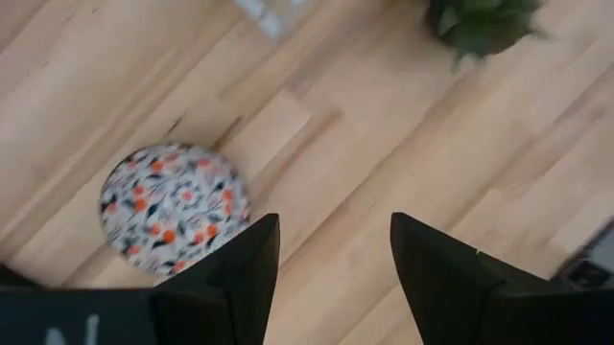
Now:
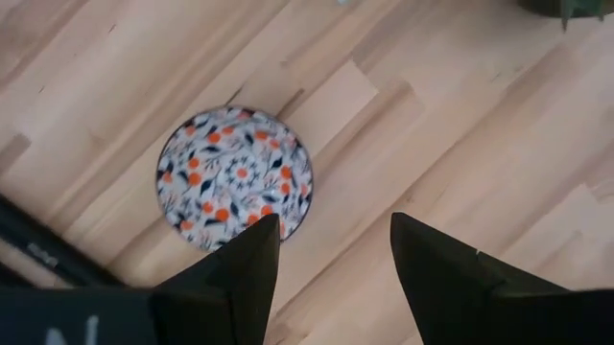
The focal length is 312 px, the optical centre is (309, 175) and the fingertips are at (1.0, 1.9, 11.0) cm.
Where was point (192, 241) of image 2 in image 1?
[139, 266]
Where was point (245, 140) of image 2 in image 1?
[187, 167]
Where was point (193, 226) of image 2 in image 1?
[140, 250]
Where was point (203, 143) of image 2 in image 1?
[147, 172]
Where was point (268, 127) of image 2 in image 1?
[207, 156]
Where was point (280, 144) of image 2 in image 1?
[221, 169]
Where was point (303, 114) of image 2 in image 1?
[241, 140]
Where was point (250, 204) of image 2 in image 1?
[196, 224]
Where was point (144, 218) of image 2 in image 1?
[91, 243]
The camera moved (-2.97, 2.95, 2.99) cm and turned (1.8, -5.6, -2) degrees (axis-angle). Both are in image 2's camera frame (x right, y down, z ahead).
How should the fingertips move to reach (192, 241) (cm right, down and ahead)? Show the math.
Same point in image 1: (139, 266)
Lens distortion: small
Without the rotation = (139, 266) rotated by (-1.8, 5.6, 2) degrees = (172, 267)
Shift in y = 267 − 241 = 26 px
Pixels from centre = 267 − 175 = 92 px
Depth = (focal length × move down − pixels from centre × move ahead) / shift = (312 × 2.95 − 92 × 2.99) / 26 = (920.4 − 275.08) / 26 = 645.32 / 26 = 24.8 cm
Right of the camera = (x − centre x) × depth / focal length = (192 − 309) × 24.8 / 312 = -9.3 cm
Down from the camera = (y − centre y) × depth / focal length = (241 − 175) × 24.8 / 312 = 5.2 cm
Offset = (right, down, depth) − fingertips = (-9.3, 5.2, 24.8) − (1.0, 1.9, 11.0) = (-10.3, 3.3, 13.8) cm
Between the fingers? no
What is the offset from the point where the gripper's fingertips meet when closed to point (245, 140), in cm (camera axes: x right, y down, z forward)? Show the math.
Same point in image 1: (187, 167)
Lens distortion: small
Without the rotation = (187, 167) rotated by (-1.8, 5.6, 2) degrees = (221, 173)
Shift in y = 173 − 140 = 33 px
Pixels from centre = 173 − 175 = -2 px
Depth = (focal length × move down − pixels from centre × move ahead) / shift = (312 × 2.95 − (-2) × 2.99) / 33 = (920.4 − (-5.98)) / 33 = 926.38 / 33 = 28.1 cm
Right of the camera = (x − centre x) × depth / focal length = (245 − 309) × 28.1 / 312 = -5.8 cm
Down from the camera = (y − centre y) × depth / focal length = (140 − 175) × 28.1 / 312 = -3.2 cm
Offset = (right, down, depth) − fingertips = (-5.8, -3.2, 28.1) − (1.0, 1.9, 11.0) = (-6.8, -5.1, 17.1) cm
Between the fingers? no
